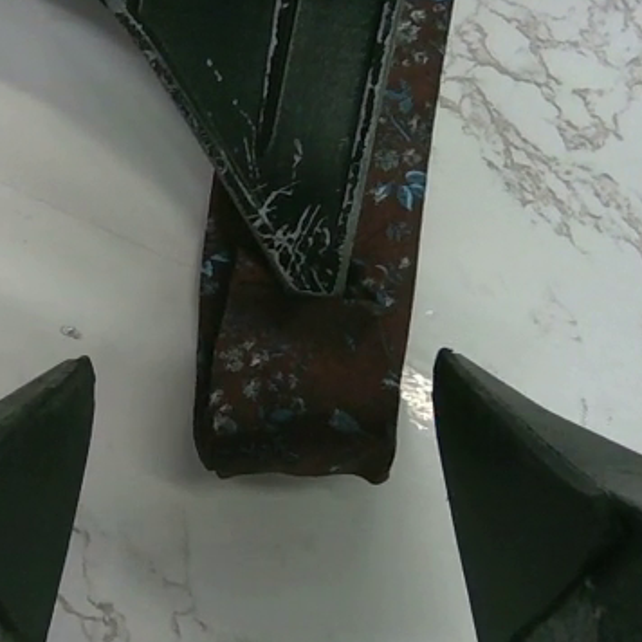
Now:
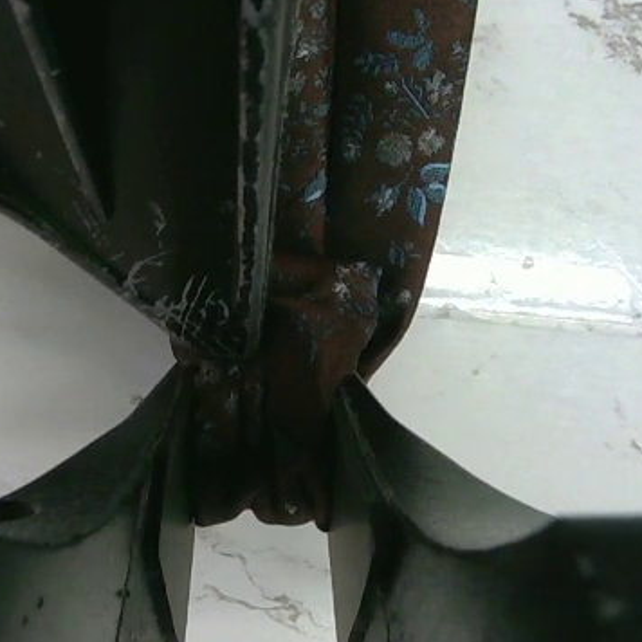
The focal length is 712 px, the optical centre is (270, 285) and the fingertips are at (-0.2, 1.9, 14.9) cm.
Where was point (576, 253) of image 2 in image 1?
[469, 320]
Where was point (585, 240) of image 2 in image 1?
[477, 312]
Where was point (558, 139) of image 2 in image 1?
[465, 232]
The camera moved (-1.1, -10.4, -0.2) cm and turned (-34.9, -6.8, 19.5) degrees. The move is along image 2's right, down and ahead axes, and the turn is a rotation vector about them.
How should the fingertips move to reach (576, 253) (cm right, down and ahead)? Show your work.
Same point in image 1: (469, 320)
Lens distortion: small
Without the rotation = (469, 320) rotated by (34.9, 6.8, -19.5) degrees = (532, -277)
Shift in y = -277 - 253 = -530 px
Pixels from centre = -277 - 285 = -562 px
Depth = (focal length * move down - pixels from centre * move ahead) / shift = (712 * (-10.4) - (-562) * (-0.2)) / (-530) = (-7404.8 - 112.4) / (-530) = -7517.2 / (-530) = 14.2 cm
Right of the camera = (x - centre x) * depth / focal length = (576 - 270) * 14.2 / 712 = 6.1 cm
Down from the camera = (y - centre y) * depth / focal length = (253 - 285) * 14.2 / 712 = -0.6 cm
Offset = (right, down, depth) - fingertips = (6.1, -0.6, 14.2) - (-0.2, 1.9, 14.9) = (6.3, -2.5, -0.7) cm
If I closed now, would that point be between the fingertips? no
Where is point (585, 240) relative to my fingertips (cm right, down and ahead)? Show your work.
Same point in image 1: (477, 312)
Lens distortion: small
Without the rotation = (477, 312) rotated by (34.9, 6.8, -19.5) degrees = (541, -294)
Shift in y = -294 - 240 = -534 px
Pixels from centre = -294 - 285 = -579 px
Depth = (focal length * move down - pixels from centre * move ahead) / shift = (712 * (-10.4) - (-579) * (-0.2)) / (-534) = (-7404.8 - 115.8) / (-534) = -7520.6 / (-534) = 14.1 cm
Right of the camera = (x - centre x) * depth / focal length = (585 - 270) * 14.1 / 712 = 6.2 cm
Down from the camera = (y - centre y) * depth / focal length = (240 - 285) * 14.1 / 712 = -0.9 cm
Offset = (right, down, depth) - fingertips = (6.2, -0.9, 14.1) - (-0.2, 1.9, 14.9) = (6.4, -2.8, -0.8) cm
If I closed now, would that point be between the fingertips? no
